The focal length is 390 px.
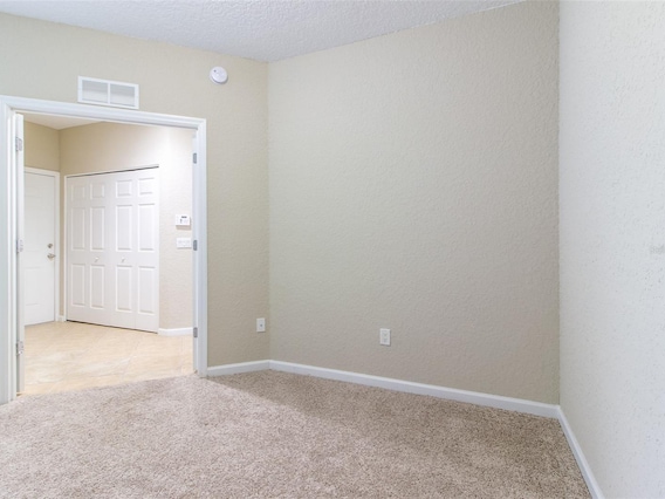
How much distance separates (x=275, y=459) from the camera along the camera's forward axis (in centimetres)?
193

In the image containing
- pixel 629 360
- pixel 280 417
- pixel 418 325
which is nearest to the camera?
pixel 629 360

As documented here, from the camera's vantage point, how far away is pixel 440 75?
9.02ft

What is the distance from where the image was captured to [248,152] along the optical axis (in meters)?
3.28

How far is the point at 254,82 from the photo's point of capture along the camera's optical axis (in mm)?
3291

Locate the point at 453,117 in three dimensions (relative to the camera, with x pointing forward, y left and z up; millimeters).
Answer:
(2715, -820, 896)

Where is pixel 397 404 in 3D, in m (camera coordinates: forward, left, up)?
(2.63, -0.43, -1.03)

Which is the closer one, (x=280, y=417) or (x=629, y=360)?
(x=629, y=360)

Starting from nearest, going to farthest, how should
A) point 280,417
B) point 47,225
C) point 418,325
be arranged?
point 280,417 → point 418,325 → point 47,225

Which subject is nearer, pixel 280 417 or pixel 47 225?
pixel 280 417

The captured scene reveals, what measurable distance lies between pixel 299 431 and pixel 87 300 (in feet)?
14.3

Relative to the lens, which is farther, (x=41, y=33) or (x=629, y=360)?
(x=41, y=33)

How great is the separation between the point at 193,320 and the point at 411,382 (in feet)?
5.88

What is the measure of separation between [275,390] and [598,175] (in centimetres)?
235

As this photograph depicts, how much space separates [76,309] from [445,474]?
17.5ft

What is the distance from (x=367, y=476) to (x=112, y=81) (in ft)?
9.99

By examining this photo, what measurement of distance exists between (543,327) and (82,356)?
398 cm

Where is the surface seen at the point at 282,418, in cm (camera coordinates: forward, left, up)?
(240, 31, -104)

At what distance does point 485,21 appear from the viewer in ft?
8.55

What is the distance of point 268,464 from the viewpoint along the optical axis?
6.20 feet

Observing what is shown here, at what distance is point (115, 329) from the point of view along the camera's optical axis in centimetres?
490

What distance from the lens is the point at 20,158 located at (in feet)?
8.95

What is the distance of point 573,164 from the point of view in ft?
6.86
